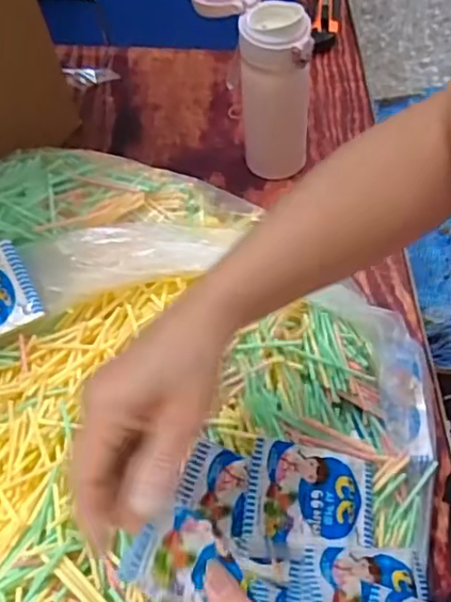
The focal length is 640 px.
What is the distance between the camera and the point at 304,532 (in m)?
0.44

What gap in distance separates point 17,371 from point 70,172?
0.607 feet

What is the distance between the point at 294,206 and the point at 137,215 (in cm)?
24.5

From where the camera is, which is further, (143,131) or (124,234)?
(143,131)

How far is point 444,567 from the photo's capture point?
486 mm

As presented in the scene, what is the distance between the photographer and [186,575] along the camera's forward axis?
33.5cm

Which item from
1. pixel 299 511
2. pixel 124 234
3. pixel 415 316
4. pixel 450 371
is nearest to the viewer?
pixel 299 511

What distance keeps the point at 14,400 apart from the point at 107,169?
0.22 metres

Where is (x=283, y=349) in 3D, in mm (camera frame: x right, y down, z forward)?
(47, 39, 514)

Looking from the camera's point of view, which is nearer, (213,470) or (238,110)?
(213,470)

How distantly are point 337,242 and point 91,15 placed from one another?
62.5cm

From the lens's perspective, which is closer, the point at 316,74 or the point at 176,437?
the point at 176,437

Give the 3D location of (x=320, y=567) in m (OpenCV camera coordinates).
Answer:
(0.066, 0.182, 0.436)

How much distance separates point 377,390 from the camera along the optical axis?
526 millimetres

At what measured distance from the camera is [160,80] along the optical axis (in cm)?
83.0

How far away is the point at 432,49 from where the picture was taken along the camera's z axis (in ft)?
5.91

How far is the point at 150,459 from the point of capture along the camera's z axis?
1.081 ft

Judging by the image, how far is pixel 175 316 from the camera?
0.36 m

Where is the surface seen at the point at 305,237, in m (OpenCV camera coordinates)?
(0.046, -0.036, 0.363)

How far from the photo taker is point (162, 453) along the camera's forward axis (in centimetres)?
33.0

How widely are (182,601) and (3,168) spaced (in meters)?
0.45

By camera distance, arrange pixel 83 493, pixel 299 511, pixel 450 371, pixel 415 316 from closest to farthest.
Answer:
pixel 83 493, pixel 299 511, pixel 415 316, pixel 450 371

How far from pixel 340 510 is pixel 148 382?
20.2 cm
